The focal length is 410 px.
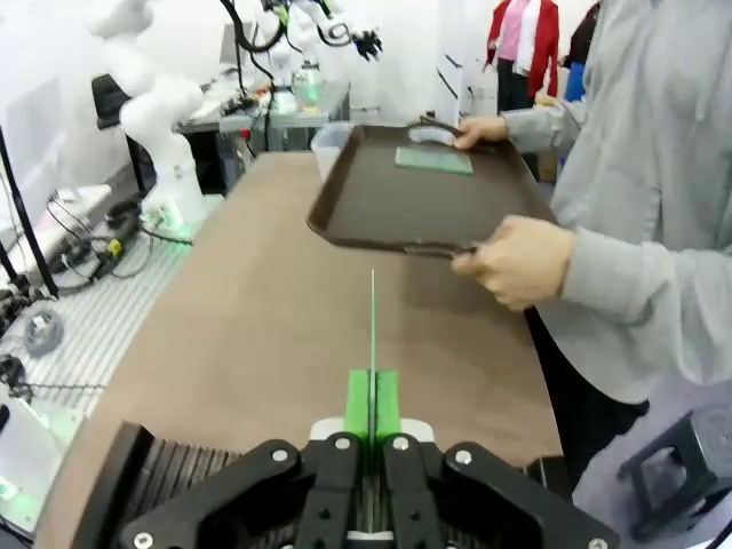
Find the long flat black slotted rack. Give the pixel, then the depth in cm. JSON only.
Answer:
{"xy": [173, 469], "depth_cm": 37.9}

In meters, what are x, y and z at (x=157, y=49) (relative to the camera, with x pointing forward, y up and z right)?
(2.701, 1.985, -1.745)

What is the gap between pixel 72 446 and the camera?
53.3cm

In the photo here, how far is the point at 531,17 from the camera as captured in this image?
78.76 inches

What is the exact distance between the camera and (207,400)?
477 millimetres

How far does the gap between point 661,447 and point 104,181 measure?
13.207 feet

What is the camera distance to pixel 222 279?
0.671 meters

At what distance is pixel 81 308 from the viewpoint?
0.815 metres

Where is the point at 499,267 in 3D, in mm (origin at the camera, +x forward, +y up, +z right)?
(355, 18, 119)

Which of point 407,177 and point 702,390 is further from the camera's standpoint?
point 702,390

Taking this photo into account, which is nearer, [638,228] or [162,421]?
[638,228]

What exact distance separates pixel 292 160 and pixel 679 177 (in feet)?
3.080

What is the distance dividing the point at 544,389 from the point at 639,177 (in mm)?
288

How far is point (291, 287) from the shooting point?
0.651 meters

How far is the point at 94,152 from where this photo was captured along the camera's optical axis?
9.010ft

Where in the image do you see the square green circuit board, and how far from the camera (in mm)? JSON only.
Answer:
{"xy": [434, 160], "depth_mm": 617}

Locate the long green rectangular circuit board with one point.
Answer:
[372, 332]

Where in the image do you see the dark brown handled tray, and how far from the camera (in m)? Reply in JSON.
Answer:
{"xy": [412, 219], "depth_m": 0.483}

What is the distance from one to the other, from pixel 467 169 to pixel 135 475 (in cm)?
60.6

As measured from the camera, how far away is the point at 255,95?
2087mm

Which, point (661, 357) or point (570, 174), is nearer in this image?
point (661, 357)
